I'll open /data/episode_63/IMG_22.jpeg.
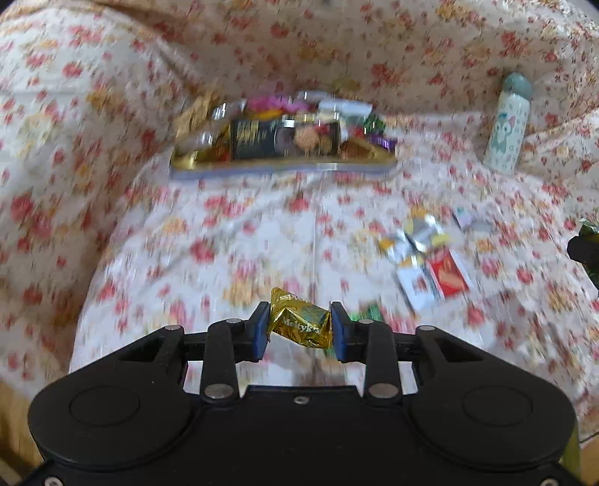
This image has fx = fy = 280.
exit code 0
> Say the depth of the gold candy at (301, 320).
0.139 m
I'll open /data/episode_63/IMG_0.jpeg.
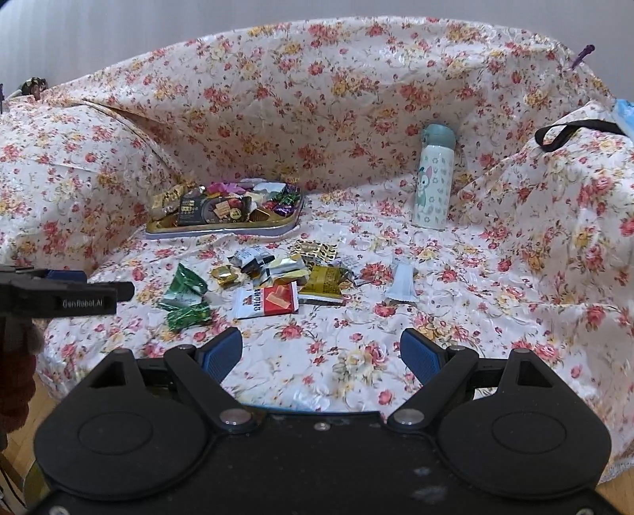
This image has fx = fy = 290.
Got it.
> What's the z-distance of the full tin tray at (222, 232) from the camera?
0.481 m
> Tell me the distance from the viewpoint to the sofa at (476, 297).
0.335 m
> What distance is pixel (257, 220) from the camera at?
0.502 m
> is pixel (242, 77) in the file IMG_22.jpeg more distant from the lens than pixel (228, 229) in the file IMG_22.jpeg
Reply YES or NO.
YES
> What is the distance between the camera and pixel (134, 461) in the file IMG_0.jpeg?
0.036 m
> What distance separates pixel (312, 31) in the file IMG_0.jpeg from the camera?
0.426 m
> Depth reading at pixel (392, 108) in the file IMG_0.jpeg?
0.473 m
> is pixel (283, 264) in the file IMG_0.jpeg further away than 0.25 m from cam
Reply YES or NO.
YES
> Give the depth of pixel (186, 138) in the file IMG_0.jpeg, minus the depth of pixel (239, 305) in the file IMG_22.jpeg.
0.348 m
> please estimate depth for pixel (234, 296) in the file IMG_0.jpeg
0.372 m
